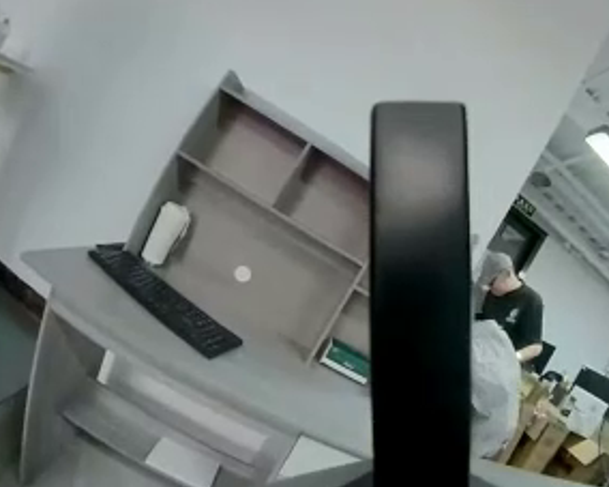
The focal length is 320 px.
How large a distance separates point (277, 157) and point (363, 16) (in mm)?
576

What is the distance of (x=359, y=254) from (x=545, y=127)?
0.86 metres

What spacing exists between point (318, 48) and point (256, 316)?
89.5 centimetres

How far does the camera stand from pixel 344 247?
1042mm

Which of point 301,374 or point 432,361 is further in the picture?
point 301,374

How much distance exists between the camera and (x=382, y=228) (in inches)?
2.79

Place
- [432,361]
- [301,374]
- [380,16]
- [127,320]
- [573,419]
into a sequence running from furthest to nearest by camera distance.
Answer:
1. [573,419]
2. [380,16]
3. [301,374]
4. [127,320]
5. [432,361]

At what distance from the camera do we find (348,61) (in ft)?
3.40

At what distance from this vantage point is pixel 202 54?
1075mm

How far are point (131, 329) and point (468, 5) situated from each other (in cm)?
145.5

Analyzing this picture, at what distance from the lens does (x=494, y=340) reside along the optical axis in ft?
3.99

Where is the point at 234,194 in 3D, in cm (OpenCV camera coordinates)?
(-21.5, -15.2, 105.3)

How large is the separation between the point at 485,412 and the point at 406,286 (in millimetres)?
1455

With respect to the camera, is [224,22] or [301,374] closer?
[301,374]

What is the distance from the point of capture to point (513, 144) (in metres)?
0.99

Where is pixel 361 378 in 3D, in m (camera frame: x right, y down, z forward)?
(0.163, 0.425, 0.956)

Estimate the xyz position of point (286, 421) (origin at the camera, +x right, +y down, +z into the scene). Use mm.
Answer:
(-56, 370, 639)

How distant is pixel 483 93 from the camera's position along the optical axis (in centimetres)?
100.1

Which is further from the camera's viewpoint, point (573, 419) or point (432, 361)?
point (573, 419)

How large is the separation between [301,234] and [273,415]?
550 millimetres

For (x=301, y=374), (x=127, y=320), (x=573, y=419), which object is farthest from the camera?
(x=573, y=419)

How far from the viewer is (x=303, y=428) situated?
63.7 centimetres

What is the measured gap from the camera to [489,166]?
3.282 feet
